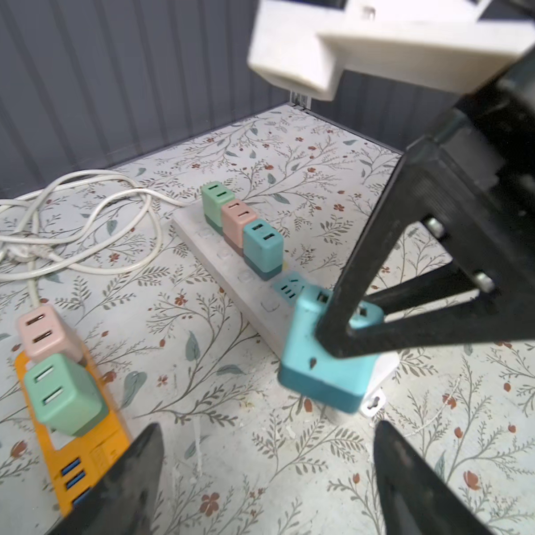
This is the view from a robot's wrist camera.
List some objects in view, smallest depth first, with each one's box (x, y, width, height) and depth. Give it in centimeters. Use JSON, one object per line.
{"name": "green plug adapter", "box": [24, 353, 84, 83], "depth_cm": 19.1}
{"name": "orange power strip", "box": [14, 347, 117, 169], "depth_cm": 20.7}
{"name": "pink plug adapter", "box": [17, 305, 66, 58], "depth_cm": 22.2}
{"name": "white power strip", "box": [172, 202, 227, 215], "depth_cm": 29.2}
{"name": "pink plug adapter", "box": [221, 201, 37, 55], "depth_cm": 31.5}

